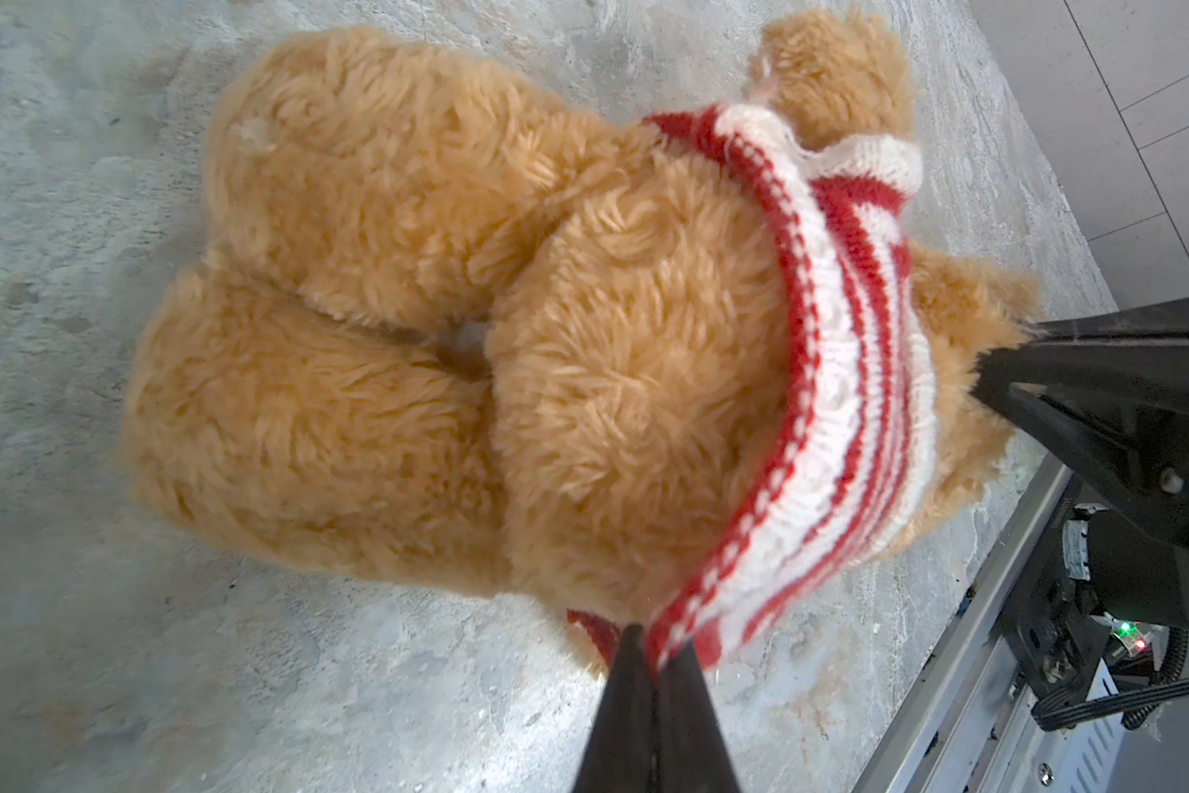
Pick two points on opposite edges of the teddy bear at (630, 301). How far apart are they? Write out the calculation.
True span ~ 20.9 cm
Opposite edges: (203, 202), (973, 381)
Span in pixels = sqrt((973 - 203)**2 + (381 - 202)**2) = 791 px
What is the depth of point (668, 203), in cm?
10.2
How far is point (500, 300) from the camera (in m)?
0.107
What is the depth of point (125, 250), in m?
0.160
